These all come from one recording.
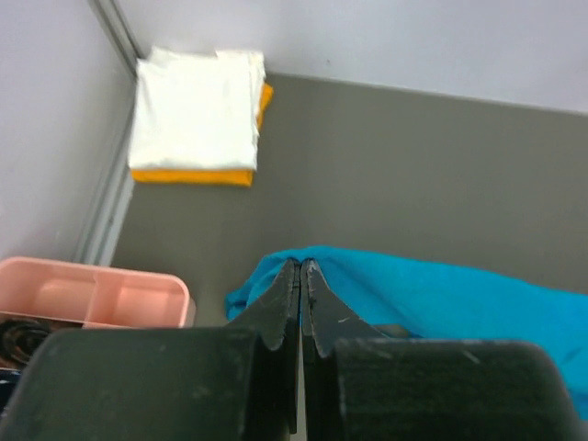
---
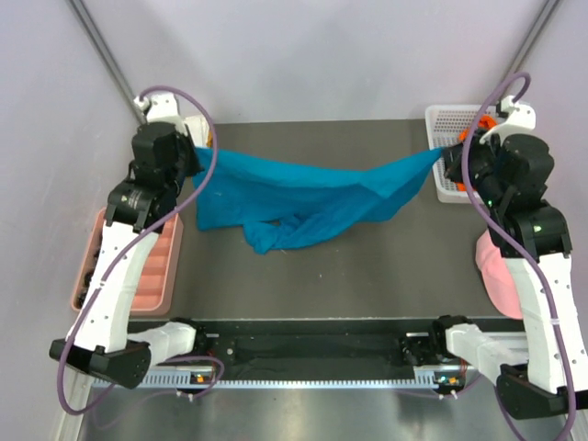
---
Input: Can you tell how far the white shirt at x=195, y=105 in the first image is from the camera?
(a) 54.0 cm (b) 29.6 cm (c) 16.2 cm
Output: (a) 54.0 cm
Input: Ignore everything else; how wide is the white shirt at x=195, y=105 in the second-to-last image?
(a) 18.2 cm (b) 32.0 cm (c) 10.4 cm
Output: (a) 18.2 cm
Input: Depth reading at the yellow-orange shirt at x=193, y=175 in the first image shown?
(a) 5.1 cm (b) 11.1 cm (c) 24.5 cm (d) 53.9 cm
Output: (d) 53.9 cm
